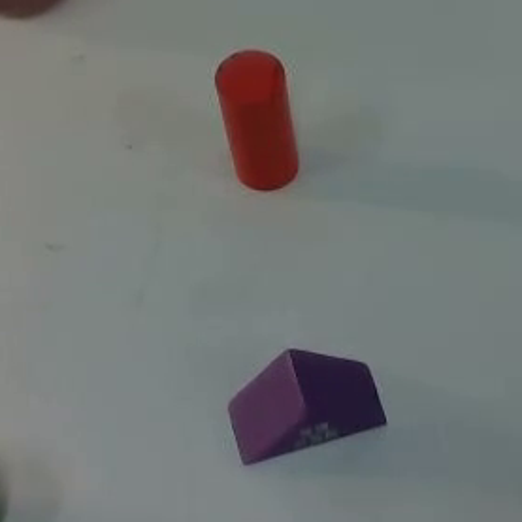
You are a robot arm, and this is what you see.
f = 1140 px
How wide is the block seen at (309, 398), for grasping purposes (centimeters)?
3.8 centimeters

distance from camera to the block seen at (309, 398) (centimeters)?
42.3 centimeters

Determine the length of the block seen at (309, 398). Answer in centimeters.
5.9 centimeters

